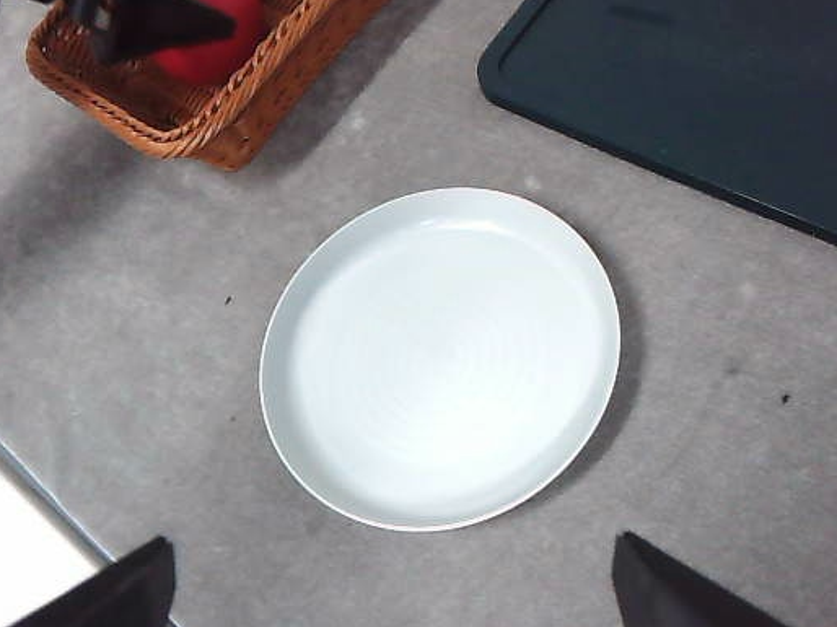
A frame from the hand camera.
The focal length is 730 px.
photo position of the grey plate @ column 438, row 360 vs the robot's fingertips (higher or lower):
higher
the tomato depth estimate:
45 cm
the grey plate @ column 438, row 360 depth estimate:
38 cm
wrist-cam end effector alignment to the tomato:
11 cm to the left / 10 cm up
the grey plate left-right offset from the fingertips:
2 cm to the right
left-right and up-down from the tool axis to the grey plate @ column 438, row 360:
2 cm to the right / 6 cm down
